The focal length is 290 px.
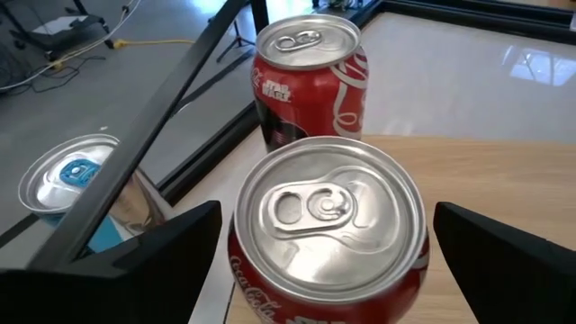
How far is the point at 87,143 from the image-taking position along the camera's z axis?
0.164m

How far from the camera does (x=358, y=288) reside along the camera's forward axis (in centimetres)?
7.2

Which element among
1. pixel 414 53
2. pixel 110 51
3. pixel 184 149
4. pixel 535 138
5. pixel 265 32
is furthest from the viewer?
pixel 110 51

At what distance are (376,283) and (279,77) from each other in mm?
104

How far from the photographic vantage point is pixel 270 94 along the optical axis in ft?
0.488

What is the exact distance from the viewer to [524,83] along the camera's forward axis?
368mm

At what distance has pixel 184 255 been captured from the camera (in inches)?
3.21

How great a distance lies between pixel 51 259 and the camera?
74mm

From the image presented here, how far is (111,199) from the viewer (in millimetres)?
86

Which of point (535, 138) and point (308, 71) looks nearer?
point (308, 71)

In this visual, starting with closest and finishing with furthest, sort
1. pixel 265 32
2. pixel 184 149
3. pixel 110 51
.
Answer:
pixel 265 32
pixel 184 149
pixel 110 51

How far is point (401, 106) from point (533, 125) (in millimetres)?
141

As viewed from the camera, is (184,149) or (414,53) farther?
(184,149)

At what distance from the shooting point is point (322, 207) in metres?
0.085

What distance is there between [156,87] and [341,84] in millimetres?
2163

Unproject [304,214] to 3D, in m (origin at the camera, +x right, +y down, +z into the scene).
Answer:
(0.004, 0.014, 0.084)

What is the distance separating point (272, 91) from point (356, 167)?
0.073 m

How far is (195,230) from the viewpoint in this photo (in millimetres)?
87

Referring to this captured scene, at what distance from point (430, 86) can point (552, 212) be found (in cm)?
22.3

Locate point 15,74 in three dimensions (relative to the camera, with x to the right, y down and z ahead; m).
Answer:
(-2.196, -0.725, 2.306)

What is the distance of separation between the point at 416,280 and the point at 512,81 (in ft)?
1.345

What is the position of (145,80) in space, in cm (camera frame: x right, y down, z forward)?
(-104.9, -61.0, 208.8)

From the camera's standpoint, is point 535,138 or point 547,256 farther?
point 535,138
